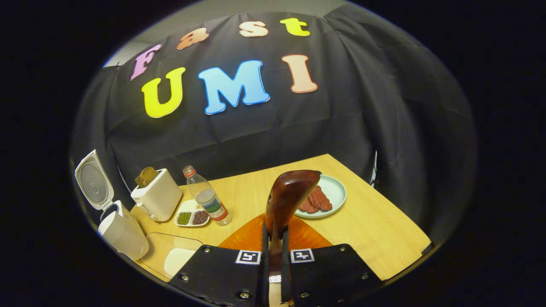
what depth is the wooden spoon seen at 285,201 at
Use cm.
Roughly 8.1 centimetres.
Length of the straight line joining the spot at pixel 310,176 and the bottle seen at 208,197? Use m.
Roughly 0.320 metres.
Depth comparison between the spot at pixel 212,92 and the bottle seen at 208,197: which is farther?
The spot at pixel 212,92.
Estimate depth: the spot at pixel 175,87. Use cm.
Roughly 53.9 centimetres.
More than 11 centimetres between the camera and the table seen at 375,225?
Yep.
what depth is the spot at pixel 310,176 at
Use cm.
Roughly 7.8 centimetres.
